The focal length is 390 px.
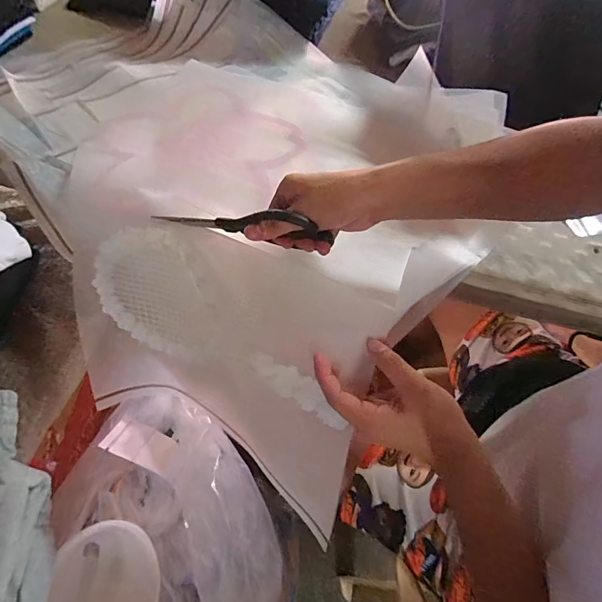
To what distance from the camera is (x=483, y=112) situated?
18.05 inches

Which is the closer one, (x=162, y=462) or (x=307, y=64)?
(x=162, y=462)

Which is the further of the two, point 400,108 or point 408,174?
point 400,108

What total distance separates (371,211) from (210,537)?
19.56 inches

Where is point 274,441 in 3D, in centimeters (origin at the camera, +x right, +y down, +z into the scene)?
(-3.0, 15.8, 44.1)

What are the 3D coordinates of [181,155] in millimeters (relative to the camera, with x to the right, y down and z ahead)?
(-149, -182, 493)

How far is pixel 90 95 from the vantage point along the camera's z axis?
0.591 meters

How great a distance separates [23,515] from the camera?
0.356 m

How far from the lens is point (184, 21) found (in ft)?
2.191

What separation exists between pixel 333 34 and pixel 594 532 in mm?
855

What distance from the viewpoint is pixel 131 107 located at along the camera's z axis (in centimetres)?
56.2

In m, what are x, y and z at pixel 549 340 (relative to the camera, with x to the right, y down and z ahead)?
(0.389, 0.062, 0.617)

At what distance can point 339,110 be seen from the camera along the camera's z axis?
595 millimetres

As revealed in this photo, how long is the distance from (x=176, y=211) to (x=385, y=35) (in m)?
0.535

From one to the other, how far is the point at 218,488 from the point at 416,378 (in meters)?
0.406

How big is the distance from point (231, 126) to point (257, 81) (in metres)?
0.141

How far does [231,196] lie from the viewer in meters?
0.457

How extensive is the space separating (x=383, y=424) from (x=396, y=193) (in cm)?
19.5

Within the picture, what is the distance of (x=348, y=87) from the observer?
624mm

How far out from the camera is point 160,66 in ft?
2.100

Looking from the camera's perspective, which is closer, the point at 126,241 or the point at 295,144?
the point at 126,241

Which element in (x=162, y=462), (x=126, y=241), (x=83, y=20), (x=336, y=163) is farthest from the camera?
(x=83, y=20)

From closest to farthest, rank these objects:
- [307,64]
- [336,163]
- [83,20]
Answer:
[336,163] < [307,64] < [83,20]
